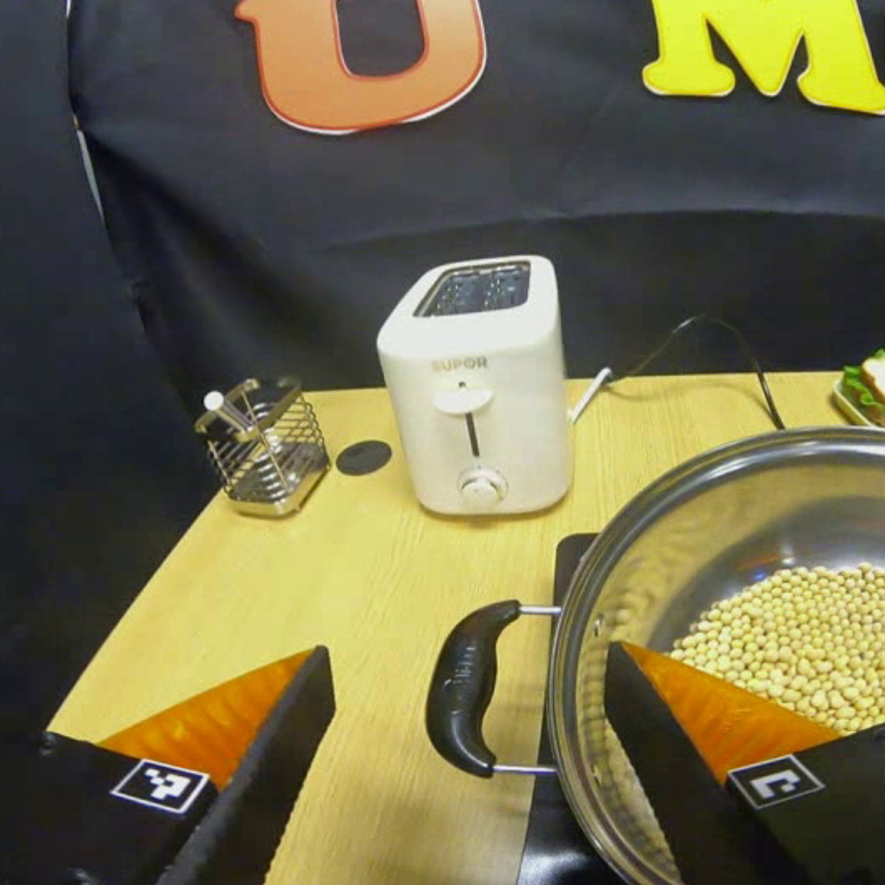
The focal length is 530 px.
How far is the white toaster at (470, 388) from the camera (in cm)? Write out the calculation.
Physical size ≈ 10.6 cm
Endpoints: (392, 395), (563, 380)
Size in the image = sqrt((563 - 392)^2 + (395 - 380)^2) = 172 px
Distance = focal length * physical size / size in the image = 530 * 10.6 / 172 = 32.7 cm
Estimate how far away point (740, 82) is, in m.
0.42
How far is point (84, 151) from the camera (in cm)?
46.9
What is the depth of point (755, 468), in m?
0.23
